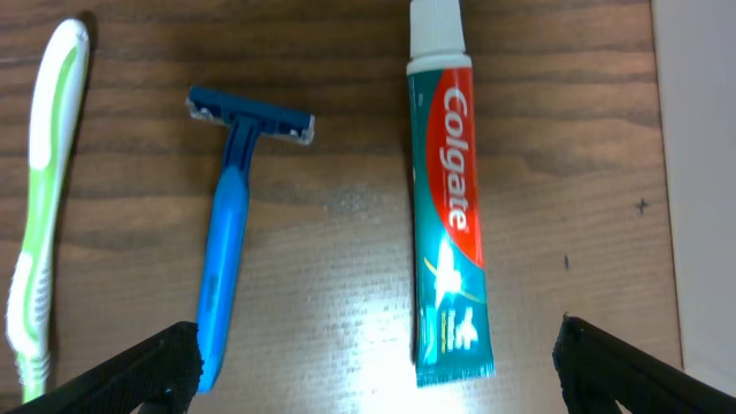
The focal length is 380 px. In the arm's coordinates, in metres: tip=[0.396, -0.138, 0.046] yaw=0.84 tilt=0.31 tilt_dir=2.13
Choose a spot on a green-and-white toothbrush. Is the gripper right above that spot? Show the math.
Green-and-white toothbrush: pixel (62, 73)
Spot straight below the gripper: (356, 270)
Offset right in the image ≈ -0.095 m
Offset up in the image ≈ 0.071 m
Image right, in the arm's axes = (cos(yaw), sin(yaw)) = (cos(0.84), sin(0.84)) = (0.667, 0.745)
Image up, in the arm's axes = (-sin(yaw), cos(yaw)) = (-0.745, 0.667)
Move = offset right * image right + offset up * image up = -0.095 * (0.667, 0.745) + 0.071 * (-0.745, 0.667) = (-0.116, -0.023) m
New position = tip + move = (0.396, -0.138) + (-0.116, -0.023) = (0.280, -0.161) m
Distance to move = sqrt((-0.116)^2 + (-0.023)^2) = 0.118 m
Lined up (within 0.02 m)? 0.118 >= 0.02, so no
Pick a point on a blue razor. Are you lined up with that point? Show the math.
Blue razor: pixel (254, 119)
Spot straight below the gripper: (356, 270)
Offset right in the image ≈ -0.035 m
Offset up in the image ≈ 0.057 m
Image right, in the arm's axes = (cos(yaw), sin(yaw)) = (cos(0.84), sin(0.84)) = (0.667, 0.745)
Image up, in the arm's axes = (-sin(yaw), cos(yaw)) = (-0.745, 0.667)
Move = offset right * image right + offset up * image up = -0.035 * (0.667, 0.745) + 0.057 * (-0.745, 0.667) = (-0.066, 0.012) m
New position = tip + move = (0.396, -0.138) + (-0.066, 0.012) = (0.330, -0.126) m
Distance to move = sqrt((-0.066)^2 + 0.012^2) = 0.067 m
Lined up (within 0.02 m)? 0.067 >= 0.02, so no
